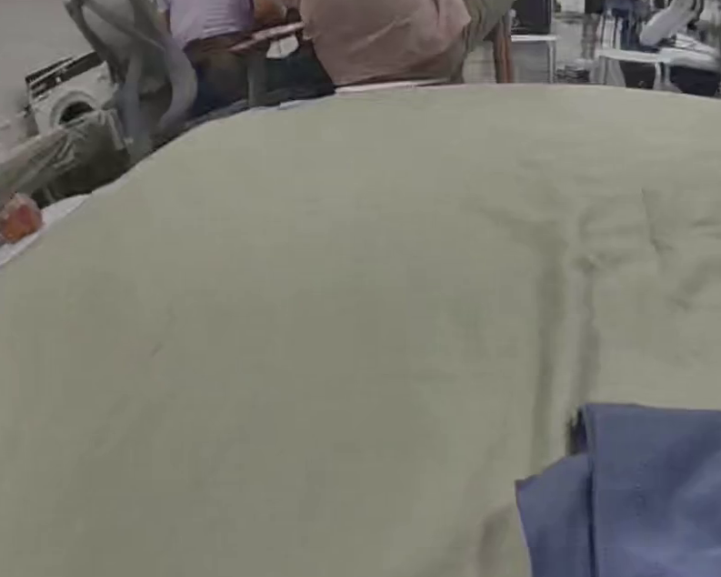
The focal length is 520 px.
When point (689, 105) and point (686, 386) are compared by camera distance, the farther is point (689, 105).
The distance separating point (555, 194) and point (689, 105) is roughly 54 cm.
Ranking point (542, 72) and point (555, 194) by depth, the farther comes out as point (542, 72).
Point (448, 571) appears at a camera distance of 15 cm.
From where the picture was taken, point (521, 461) is about 18 cm away.
